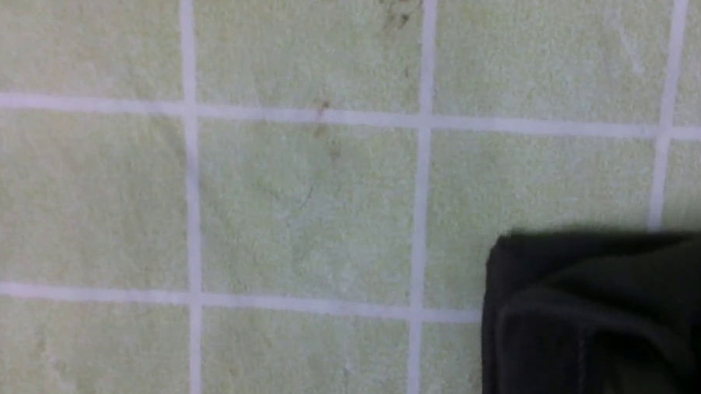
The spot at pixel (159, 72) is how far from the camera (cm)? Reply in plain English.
The estimated depth of the spot at pixel (159, 72) from the camera is 14.3 cm.
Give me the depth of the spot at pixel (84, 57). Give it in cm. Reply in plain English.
Along the camera's viewing axis, the spot at pixel (84, 57) is 14.4 cm out.
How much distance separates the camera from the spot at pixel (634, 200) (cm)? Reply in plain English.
The spot at pixel (634, 200) sits 13.9 cm from the camera.
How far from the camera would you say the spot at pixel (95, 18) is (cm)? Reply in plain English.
The camera is separated from the spot at pixel (95, 18) by 14.2 cm.
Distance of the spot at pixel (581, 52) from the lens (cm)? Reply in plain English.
Seen from the camera, the spot at pixel (581, 52) lies at a depth of 13.5 cm.
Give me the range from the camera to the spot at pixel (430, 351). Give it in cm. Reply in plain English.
In camera coordinates, the spot at pixel (430, 351) has a depth of 14.9 cm.
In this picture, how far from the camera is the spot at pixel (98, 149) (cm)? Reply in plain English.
The depth of the spot at pixel (98, 149) is 14.7 cm.
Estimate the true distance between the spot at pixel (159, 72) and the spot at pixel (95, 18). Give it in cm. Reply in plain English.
Measured point to point, the spot at pixel (159, 72) and the spot at pixel (95, 18) are 1.6 cm apart.
